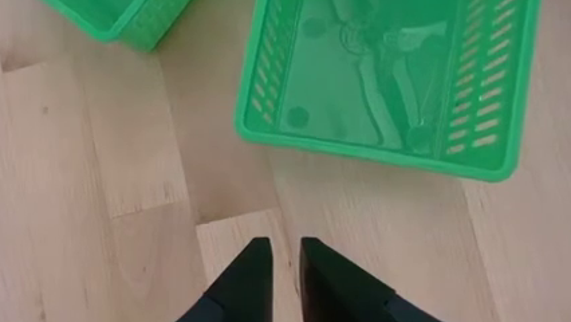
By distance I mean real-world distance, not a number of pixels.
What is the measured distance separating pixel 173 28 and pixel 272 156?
0.09 meters

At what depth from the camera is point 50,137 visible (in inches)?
9.29

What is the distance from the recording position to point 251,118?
0.19m

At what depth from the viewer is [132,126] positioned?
23.7cm

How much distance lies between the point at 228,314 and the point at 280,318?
0.554 ft

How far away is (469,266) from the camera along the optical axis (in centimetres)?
22.5

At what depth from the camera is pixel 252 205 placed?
0.23 m

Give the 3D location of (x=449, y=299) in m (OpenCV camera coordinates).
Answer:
(0.083, 0.071, 0.223)

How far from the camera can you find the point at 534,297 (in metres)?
0.22

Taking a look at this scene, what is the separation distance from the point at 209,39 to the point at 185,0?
0.081ft

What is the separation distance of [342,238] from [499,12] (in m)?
0.13

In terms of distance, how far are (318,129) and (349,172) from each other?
0.093 ft

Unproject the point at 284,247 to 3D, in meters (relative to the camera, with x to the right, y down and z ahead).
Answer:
(-0.001, 0.046, 0.228)

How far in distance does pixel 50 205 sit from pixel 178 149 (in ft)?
0.26

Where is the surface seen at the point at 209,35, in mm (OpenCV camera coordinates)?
(-43, -70, 243)

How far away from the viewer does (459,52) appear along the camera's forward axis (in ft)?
0.78

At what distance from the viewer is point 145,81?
24.0cm

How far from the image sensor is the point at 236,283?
0.249 feet
